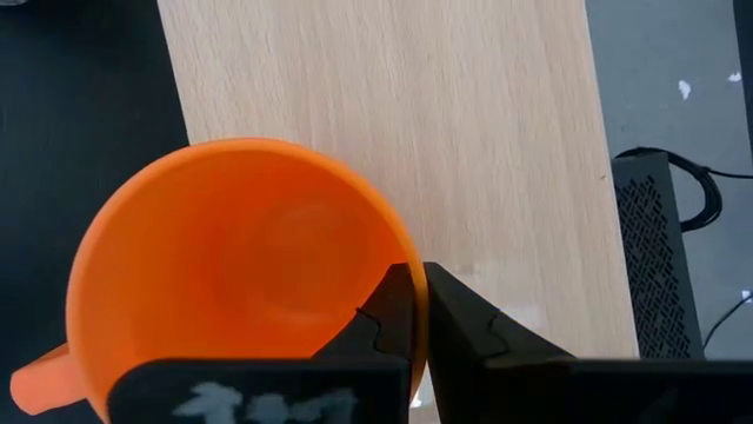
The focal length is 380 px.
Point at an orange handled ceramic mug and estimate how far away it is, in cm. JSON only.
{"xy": [244, 242], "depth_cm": 14.4}
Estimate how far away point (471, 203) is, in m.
0.181
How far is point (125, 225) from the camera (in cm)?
9.7
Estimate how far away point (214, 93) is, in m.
0.172
